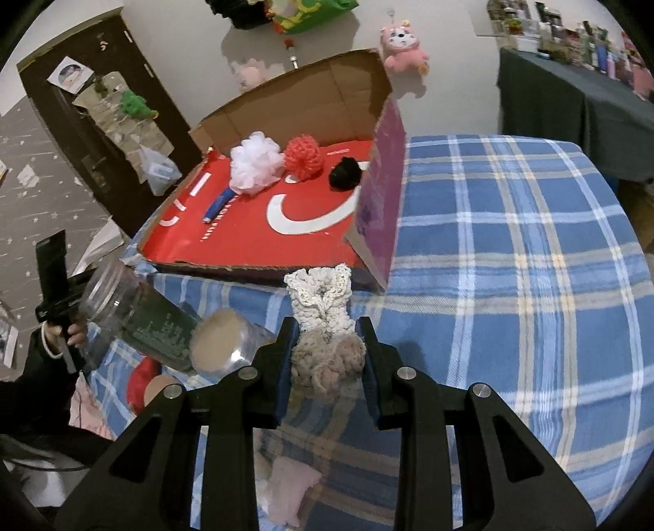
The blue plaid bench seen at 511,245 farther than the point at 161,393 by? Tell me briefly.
by 102 mm

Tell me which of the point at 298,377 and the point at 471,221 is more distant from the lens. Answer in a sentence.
The point at 471,221 is more distant.

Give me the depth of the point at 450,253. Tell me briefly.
184 mm.

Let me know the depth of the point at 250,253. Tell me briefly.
Around 278 mm.

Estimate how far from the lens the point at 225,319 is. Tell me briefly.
Approximately 124 mm.

